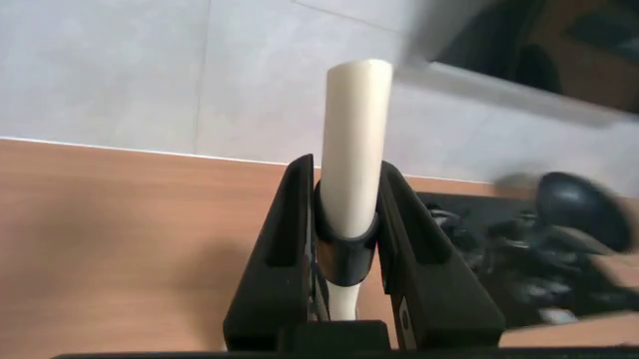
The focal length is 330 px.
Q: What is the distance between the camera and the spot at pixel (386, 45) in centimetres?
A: Approximately 73.0 cm
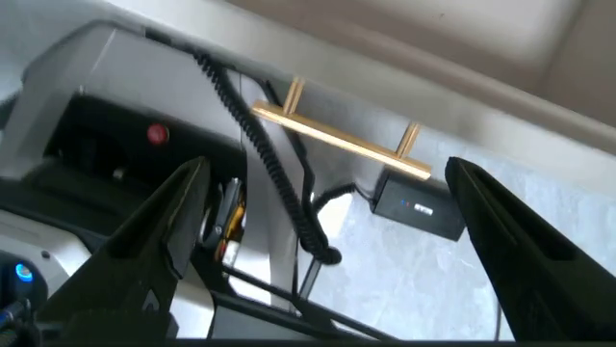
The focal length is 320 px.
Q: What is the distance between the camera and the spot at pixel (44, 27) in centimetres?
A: Approximately 67.8 cm
